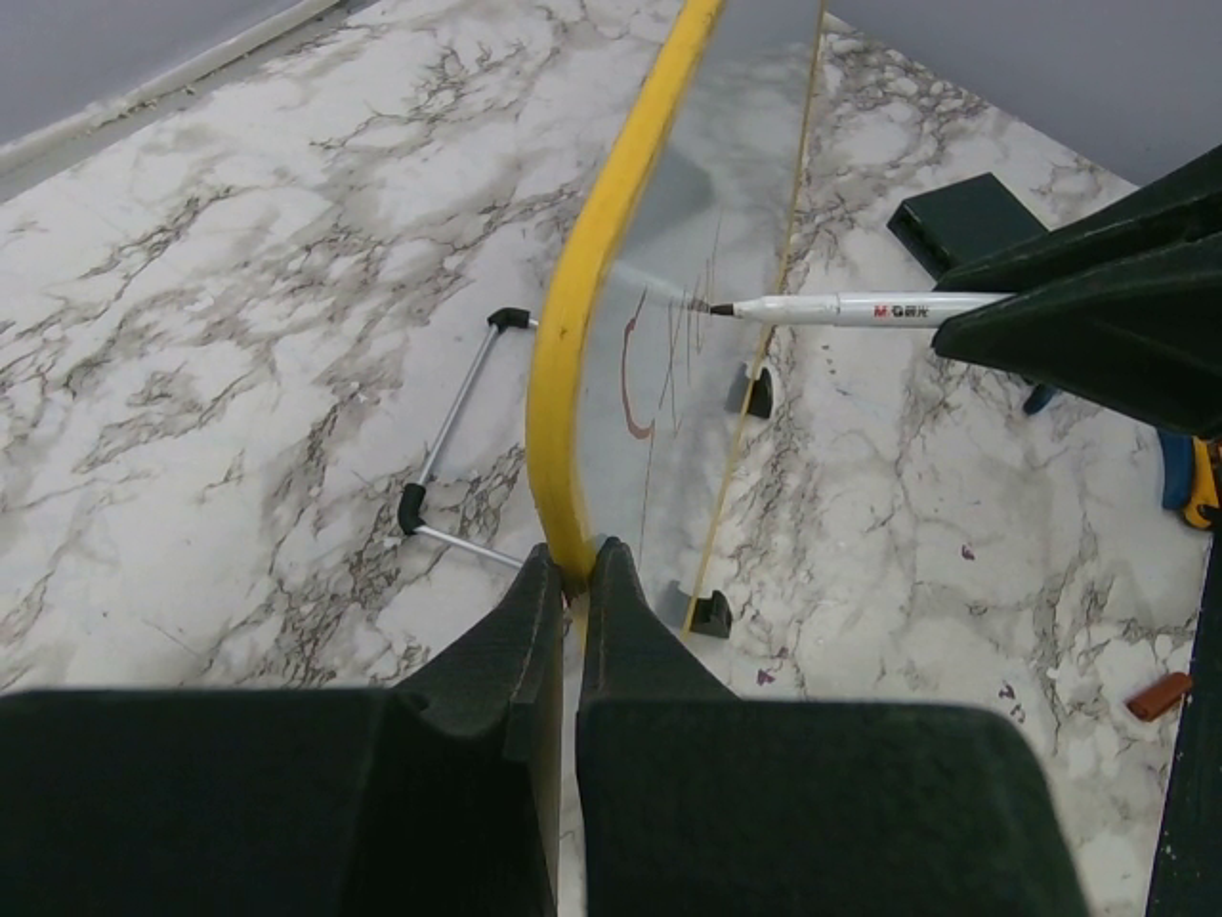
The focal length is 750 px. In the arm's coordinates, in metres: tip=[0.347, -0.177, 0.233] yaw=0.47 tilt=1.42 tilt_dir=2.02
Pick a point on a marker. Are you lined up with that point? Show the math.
Marker: pixel (850, 310)
Spot straight below the gripper: (583, 562)
Gap right in the image: about 0.074 m
Gap up in the image: about 0.084 m
Image right, in the arm's axes = (cos(yaw), sin(yaw)) = (cos(0.47), sin(0.47)) = (0.892, 0.453)
Image up, in the arm's axes = (-sin(yaw), cos(yaw)) = (-0.453, 0.892)
Move = gap right * image right + gap up * image up = 0.074 * (0.892, 0.453) + 0.084 * (-0.453, 0.892) = (0.028, 0.108) m
New position = tip + move = (0.347, -0.177) + (0.028, 0.108) = (0.375, -0.069) m
Distance to move = sqrt(0.028^2 + 0.108^2) = 0.112 m
Lined up (within 0.02 m)? 0.112 >= 0.02, so no
